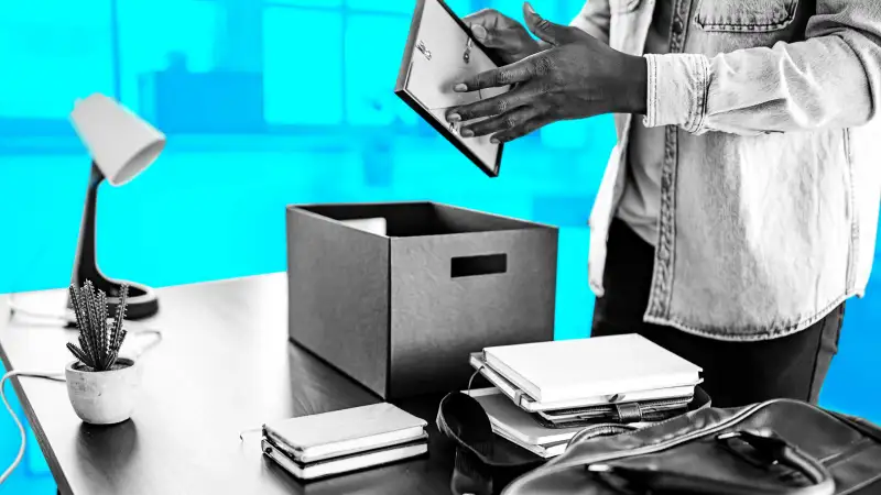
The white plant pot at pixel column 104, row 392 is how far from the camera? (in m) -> 1.606
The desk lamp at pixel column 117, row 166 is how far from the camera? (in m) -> 2.103
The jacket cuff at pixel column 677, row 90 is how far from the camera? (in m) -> 1.798
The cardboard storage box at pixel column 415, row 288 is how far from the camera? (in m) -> 1.729
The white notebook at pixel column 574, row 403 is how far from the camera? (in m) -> 1.530
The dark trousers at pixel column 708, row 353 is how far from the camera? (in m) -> 2.103
